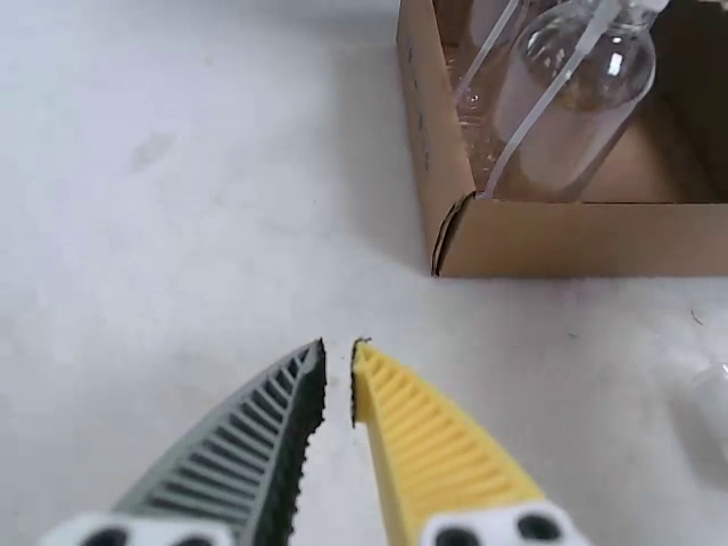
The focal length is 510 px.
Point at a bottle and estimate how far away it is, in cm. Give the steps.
Pixel: (577, 76)
Opposite edges: (506, 71), (627, 118)
Apparent span = √((627 − 506)² + (118 − 71)²) = 130 px
Physical span ≈ 4.4 cm
Depth = focal length × physical span / apparent span = 510 × 4.4 / 130 = 17.3 cm
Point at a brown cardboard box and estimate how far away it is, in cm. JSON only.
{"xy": [651, 216], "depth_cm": 18.5}
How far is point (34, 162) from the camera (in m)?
0.239
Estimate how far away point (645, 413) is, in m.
0.192
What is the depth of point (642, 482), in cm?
17.8
